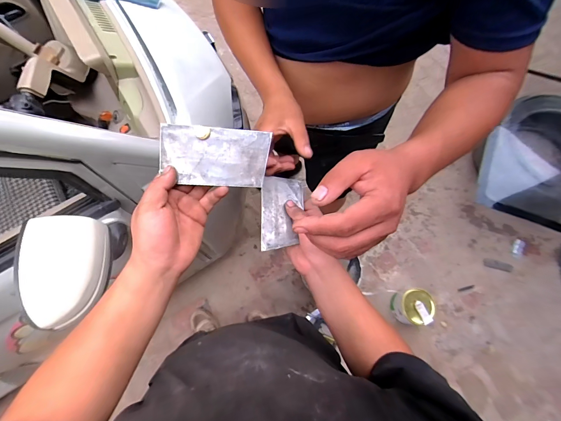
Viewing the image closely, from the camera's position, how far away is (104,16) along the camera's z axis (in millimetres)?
741

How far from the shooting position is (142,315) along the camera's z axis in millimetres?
338

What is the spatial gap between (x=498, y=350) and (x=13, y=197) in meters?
2.053

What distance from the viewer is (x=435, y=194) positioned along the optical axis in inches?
68.46

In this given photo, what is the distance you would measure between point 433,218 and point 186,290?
52.85 inches

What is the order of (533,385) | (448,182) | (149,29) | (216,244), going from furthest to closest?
(448,182)
(533,385)
(216,244)
(149,29)

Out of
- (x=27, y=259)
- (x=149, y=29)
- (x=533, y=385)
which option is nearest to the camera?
(x=27, y=259)

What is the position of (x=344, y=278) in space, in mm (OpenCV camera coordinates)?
(98, 106, 447)

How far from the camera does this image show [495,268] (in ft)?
4.819

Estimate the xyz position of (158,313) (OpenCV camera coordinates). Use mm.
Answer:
(-150, 127, 357)

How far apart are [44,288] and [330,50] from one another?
1.937ft

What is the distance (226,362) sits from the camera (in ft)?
1.196

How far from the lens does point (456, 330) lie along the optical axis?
1.384 m

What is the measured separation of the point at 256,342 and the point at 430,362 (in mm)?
1338

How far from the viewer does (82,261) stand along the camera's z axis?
478 millimetres

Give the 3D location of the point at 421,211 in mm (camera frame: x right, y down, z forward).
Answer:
(788, 3, 1618)

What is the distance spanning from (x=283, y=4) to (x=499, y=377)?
1.713 meters

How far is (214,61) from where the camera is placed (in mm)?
817

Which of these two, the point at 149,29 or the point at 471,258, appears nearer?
the point at 149,29

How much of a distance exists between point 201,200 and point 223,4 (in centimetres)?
37.0

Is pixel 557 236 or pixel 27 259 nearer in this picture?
pixel 27 259

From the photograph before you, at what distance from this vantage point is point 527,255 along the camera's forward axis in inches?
58.74
